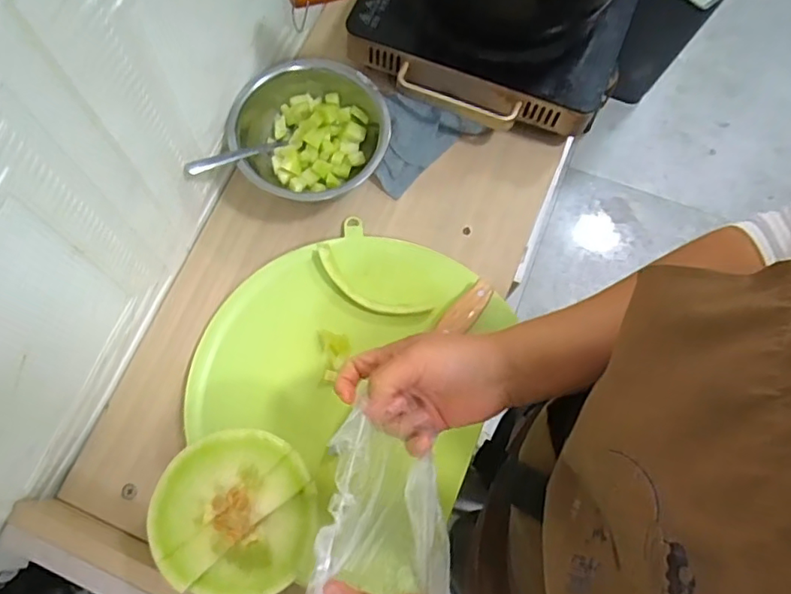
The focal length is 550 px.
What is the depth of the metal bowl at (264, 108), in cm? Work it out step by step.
Edge pixels: (224, 130), (391, 130)
True size ≈ 17.5 cm
Apparent size = 391 - 224 = 167 px
Depth = focal length * true size / apparent size = 550 * 17.5 / 167 = 57.6 cm
